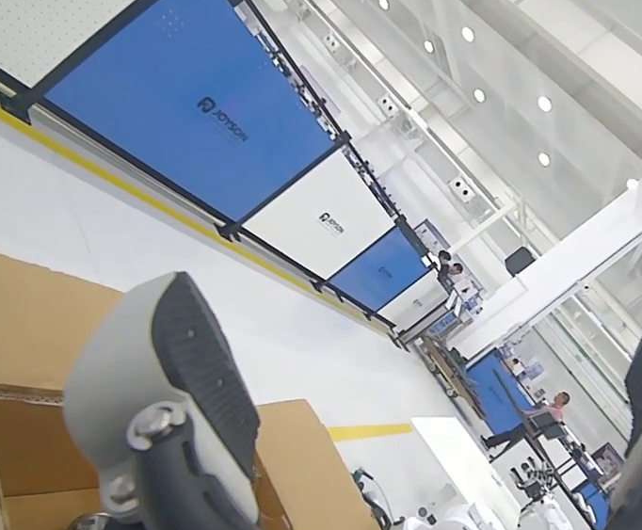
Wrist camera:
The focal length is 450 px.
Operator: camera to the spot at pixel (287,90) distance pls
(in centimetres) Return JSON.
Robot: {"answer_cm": 285.9}
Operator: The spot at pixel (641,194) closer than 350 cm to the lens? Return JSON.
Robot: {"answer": false}
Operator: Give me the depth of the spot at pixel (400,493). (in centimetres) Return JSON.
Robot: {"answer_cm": 289.1}
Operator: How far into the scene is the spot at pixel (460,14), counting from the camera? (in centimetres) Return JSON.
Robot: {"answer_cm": 959.8}
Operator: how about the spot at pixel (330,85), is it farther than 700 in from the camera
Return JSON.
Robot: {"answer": false}
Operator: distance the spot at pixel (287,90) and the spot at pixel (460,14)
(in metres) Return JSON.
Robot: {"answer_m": 8.713}
